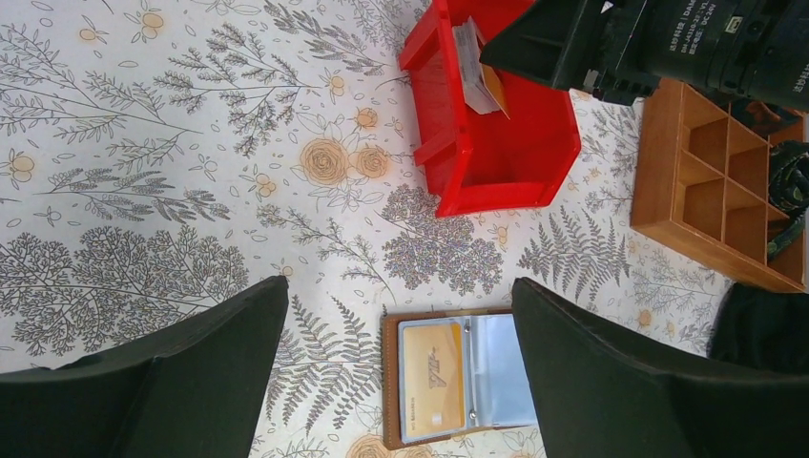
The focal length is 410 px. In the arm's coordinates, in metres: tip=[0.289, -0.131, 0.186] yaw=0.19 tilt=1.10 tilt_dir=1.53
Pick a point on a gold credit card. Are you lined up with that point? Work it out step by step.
Gold credit card: at (430, 343)
Spot straight below the gripper: (307, 295)
Gap right in the image ≈ 0.100 m
Gap up in the image ≈ -0.038 m
Image right, in the arm's axes = (cos(yaw), sin(yaw)) = (cos(0.19), sin(0.19)) = (0.982, 0.189)
Image up, in the arm's axes = (-sin(yaw), cos(yaw)) = (-0.189, 0.982)
Move = gap right × image right + gap up × image up = 0.100 × (0.982, 0.189) + (-0.038) × (-0.189, 0.982) = (0.105, -0.018) m
New position = tip + move = (0.289, -0.131) + (0.105, -0.018) = (0.394, -0.149) m
Distance to move = √(0.105² + (-0.018)²) = 0.107 m
Lined up (within 0.02 m)? 0.107 ≥ 0.02, so no
